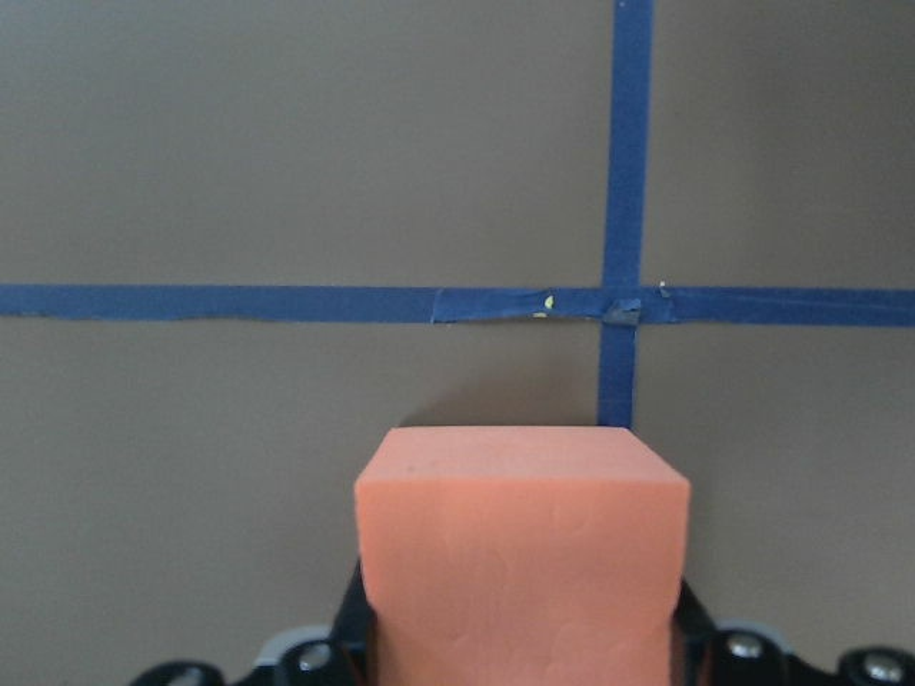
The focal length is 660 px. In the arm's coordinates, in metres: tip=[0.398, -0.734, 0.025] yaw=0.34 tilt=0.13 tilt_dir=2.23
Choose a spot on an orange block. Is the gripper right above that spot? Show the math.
Orange block: pixel (522, 549)
Where the gripper would land: (509, 584)
Offset right in the image ≈ 0.002 m
Offset up in the image ≈ 0.017 m
Image right, in the arm's axes = (cos(yaw), sin(yaw)) = (cos(0.34), sin(0.34)) = (0.943, 0.333)
Image up, in the arm's axes = (-sin(yaw), cos(yaw)) = (-0.333, 0.943)
Move = offset right × image right + offset up × image up = 0.002 × (0.943, 0.333) + 0.017 × (-0.333, 0.943) = (-0.004, 0.017) m
Target = tip + move = (0.398, -0.734) + (-0.004, 0.017) = (0.394, -0.717) m
Length of the move = √((-0.004)² + 0.017²) = 0.017 m
Lined up (within 0.02 m)? 0.017 < 0.02, so yes
